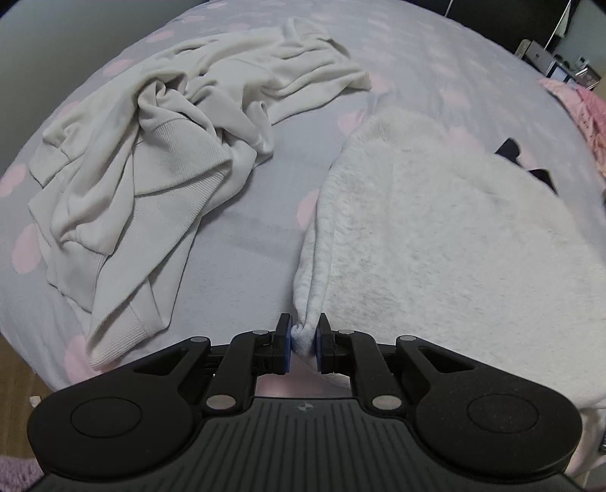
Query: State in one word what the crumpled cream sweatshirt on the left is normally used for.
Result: Wearing
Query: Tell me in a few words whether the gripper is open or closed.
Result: Nearly closed
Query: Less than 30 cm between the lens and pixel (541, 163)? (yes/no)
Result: no
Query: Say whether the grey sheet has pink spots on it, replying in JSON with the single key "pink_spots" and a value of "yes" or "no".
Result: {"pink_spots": "yes"}
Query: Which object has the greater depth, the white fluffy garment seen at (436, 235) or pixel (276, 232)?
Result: pixel (276, 232)
